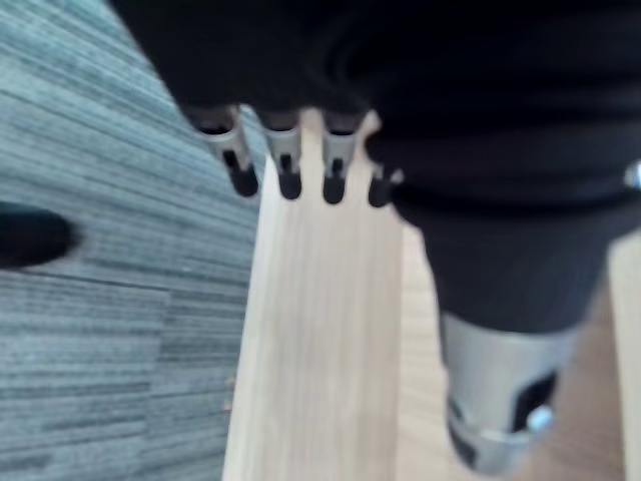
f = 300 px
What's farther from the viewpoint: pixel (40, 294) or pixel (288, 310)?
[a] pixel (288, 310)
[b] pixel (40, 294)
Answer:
a
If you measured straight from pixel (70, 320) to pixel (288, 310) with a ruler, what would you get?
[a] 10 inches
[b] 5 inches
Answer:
a
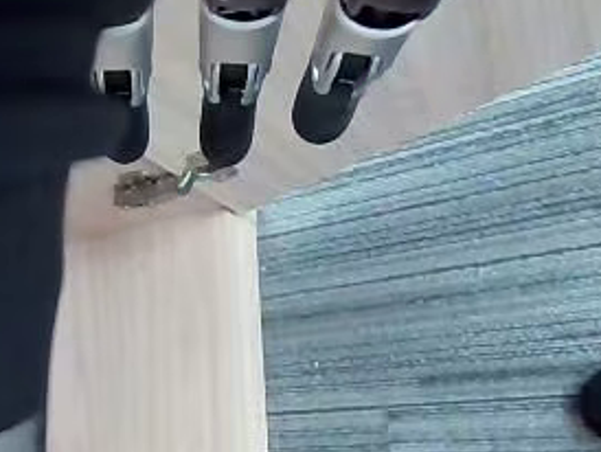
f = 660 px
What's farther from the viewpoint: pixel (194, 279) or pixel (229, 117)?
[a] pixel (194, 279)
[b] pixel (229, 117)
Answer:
a
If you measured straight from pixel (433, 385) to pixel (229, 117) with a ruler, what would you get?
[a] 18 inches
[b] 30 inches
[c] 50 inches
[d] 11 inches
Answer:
a
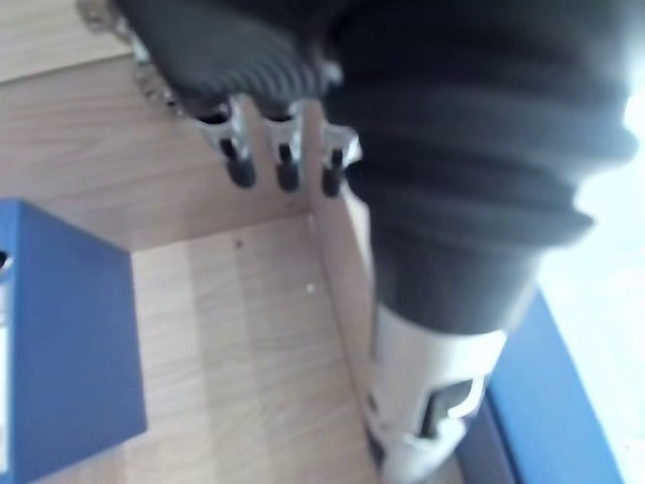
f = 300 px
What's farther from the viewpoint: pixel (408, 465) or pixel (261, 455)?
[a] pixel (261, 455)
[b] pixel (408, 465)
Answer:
a
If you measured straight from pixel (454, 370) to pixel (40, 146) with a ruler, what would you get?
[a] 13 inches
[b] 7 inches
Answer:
a
